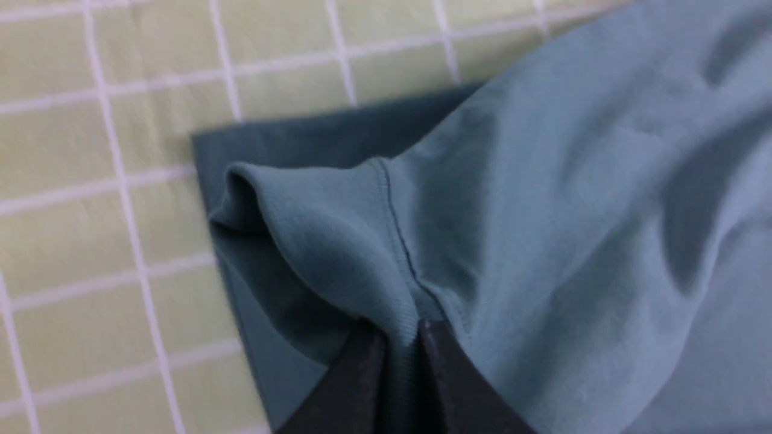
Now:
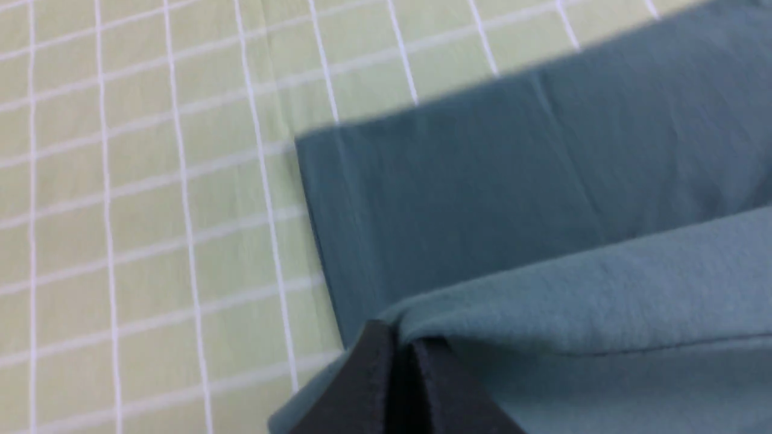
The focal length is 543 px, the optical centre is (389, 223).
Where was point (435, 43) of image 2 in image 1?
[387, 50]
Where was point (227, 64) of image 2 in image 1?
[57, 42]
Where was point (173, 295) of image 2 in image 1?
out of view
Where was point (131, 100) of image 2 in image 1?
out of view
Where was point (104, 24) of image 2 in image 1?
out of view
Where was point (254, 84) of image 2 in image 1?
[108, 82]
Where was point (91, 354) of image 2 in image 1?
out of view
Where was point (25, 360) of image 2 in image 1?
out of view
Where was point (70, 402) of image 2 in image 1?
out of view
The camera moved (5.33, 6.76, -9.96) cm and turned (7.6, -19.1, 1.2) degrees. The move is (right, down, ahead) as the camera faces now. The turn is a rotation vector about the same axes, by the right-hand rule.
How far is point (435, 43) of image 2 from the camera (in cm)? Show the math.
Match in image 1: (387, 50)
Lens distortion: small
Without the rotation = (387, 50) rotated by (-7.6, 19.1, -1.2) degrees = (569, 118)
Parallax in x = 569 − 435 = 134 px
Pixels from centre = 569 − 389 = 180 px
Depth = (focal length × move right − pixels from centre × move ahead) / parallax = (543 × 5.33 − 180 × (-9.96)) / 134 = (2894.19 − (-1792.8)) / 134 = 4686.99 / 134 = 35.0 cm
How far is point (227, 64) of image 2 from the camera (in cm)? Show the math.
Match in image 1: (57, 42)
Lens distortion: small
Without the rotation = (57, 42) rotated by (-7.6, 19.1, -1.2) degrees = (274, 141)
Parallax in y = 141 − 64 = 77 px
Pixels from centre = 141 − 223 = -82 px
Depth = (focal length × move down − pixels from centre × move ahead) / parallax = (543 × 6.76 − (-82) × (-9.96)) / 77 = (3670.68 − 816.72) / 77 = 2853.96 / 77 = 37.1 cm
